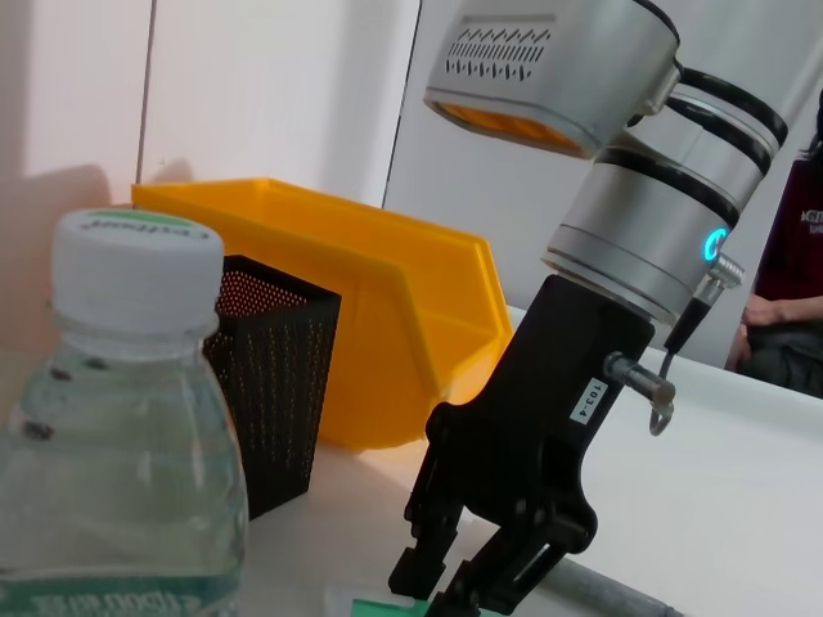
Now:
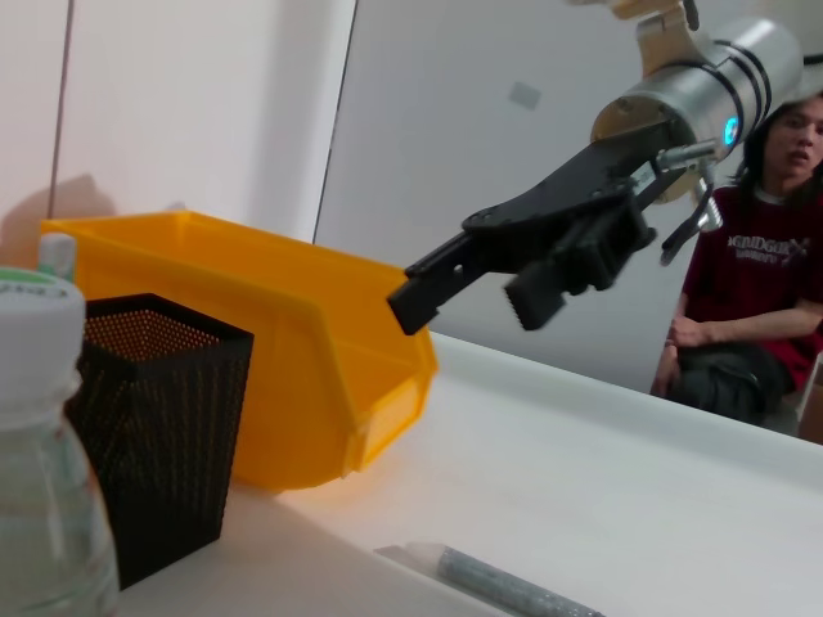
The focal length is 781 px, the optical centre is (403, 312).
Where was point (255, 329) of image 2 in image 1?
[341, 290]
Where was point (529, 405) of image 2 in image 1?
hidden
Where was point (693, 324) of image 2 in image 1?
[765, 302]
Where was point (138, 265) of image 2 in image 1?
[226, 228]
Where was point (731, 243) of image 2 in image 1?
[804, 218]
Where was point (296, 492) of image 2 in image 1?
[377, 452]
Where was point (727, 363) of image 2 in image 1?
[799, 341]
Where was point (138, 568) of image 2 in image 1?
hidden
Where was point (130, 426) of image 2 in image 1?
[228, 379]
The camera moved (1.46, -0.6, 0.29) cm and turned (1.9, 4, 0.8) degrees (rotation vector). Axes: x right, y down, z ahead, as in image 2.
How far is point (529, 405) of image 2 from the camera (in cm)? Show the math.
In image 1: hidden, so can't triangulate
Estimated depth ≈ 68.1 cm
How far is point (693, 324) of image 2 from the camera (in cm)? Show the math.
In image 1: (765, 302)
Lens distortion: small
Corrected for the turn = (765, 302) rotated by (-1.9, -4, -0.8) degrees = (701, 323)
Disparity in x = 701 − 693 = 8 px, too small to triangulate
Estimated depth ≈ 200.3 cm
